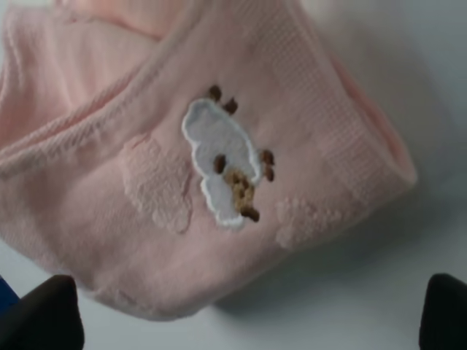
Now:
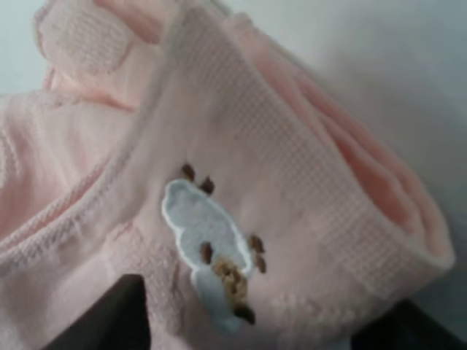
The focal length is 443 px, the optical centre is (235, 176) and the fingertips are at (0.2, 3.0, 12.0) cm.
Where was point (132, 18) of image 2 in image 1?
out of view
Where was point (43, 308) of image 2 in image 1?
[59, 203]
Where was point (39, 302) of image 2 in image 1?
[55, 197]
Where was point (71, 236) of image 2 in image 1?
[90, 141]
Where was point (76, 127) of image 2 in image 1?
[89, 44]
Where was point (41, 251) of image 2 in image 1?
[61, 151]
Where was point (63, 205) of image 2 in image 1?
[82, 113]
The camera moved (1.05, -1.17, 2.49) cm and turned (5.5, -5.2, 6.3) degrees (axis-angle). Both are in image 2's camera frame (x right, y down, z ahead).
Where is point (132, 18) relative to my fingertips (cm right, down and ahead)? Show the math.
Same point in image 1: out of view, so can't triangulate
Depth ≈ 14.4 cm
Right of the camera = (x - centre x) × depth / focal length = (132 - 235) × 14.4 / 443 = -3.3 cm
Down from the camera = (y - centre y) × depth / focal length = (18 - 176) × 14.4 / 443 = -5.1 cm
From the fingertips = (right, down, depth) - fingertips = (-3.3, -5.1, 14.4) - (0.2, 3.0, 12.0) = (-3.5, -8.1, 2.4) cm
If I closed now, would that point be between the fingertips? no
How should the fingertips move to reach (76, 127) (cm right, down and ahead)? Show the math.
Same point in image 1: (89, 44)
Lens distortion: small
Without the rotation = (89, 44) rotated by (-5.5, 5.2, -6.3) degrees = (124, 106)
Disparity in x = 124 - 76 = 48 px
Pixels from centre = 124 - 235 = -111 px
Depth = (focal length × move right - pixels from centre × move ahead) / disparity = (443 × 1.05 - (-111) × 2.49) / 48 = (465.15 - (-276.39)) / 48 = 741.54 / 48 = 15.4 cm
Right of the camera = (x - centre x) × depth / focal length = (76 - 235) × 15.4 / 443 = -5.5 cm
Down from the camera = (y - centre y) × depth / focal length = (127 - 176) × 15.4 / 443 = -1.7 cm
From the fingertips = (right, down, depth) - fingertips = (-5.5, -1.7, 15.4) - (0.2, 3.0, 12.0) = (-5.7, -4.7, 3.4) cm
If I closed now, would that point be between the fingertips? no
